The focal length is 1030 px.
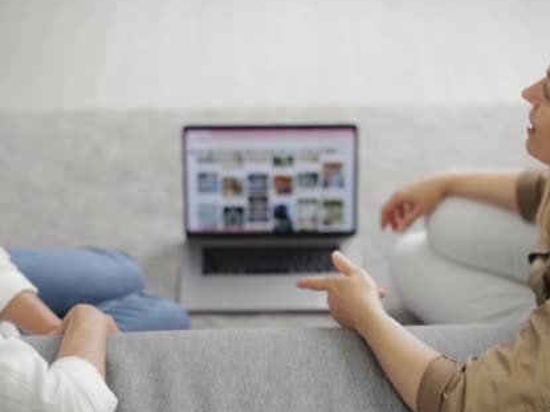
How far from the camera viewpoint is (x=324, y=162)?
102 inches

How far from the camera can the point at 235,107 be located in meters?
3.29

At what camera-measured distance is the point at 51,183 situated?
2.91m

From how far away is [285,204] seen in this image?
2.59 metres

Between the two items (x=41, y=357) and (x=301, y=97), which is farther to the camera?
(x=301, y=97)

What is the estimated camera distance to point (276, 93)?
3.42m

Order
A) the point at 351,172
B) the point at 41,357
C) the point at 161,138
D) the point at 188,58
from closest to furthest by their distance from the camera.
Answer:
the point at 41,357
the point at 351,172
the point at 161,138
the point at 188,58

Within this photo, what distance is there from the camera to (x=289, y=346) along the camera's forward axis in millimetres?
1345

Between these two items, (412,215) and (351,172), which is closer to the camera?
(412,215)

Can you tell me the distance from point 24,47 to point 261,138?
149 centimetres

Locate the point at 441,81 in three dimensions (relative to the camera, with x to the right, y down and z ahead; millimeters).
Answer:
(567, -423, 3514)

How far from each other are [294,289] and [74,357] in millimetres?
1247

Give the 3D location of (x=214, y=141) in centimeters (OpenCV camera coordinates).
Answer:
(-15, -16, 257)

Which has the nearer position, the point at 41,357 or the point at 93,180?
the point at 41,357

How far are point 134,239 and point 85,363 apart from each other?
152 cm

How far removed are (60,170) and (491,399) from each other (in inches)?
77.8

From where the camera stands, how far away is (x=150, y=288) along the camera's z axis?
2.58m

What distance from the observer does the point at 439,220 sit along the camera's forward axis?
212 cm

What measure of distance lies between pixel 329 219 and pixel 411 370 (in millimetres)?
1344

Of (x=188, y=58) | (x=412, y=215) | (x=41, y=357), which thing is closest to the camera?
(x=41, y=357)

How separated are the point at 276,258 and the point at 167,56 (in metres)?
1.36

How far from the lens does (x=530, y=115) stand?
1.41 m

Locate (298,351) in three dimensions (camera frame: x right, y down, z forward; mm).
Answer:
(31, 189, 1339)
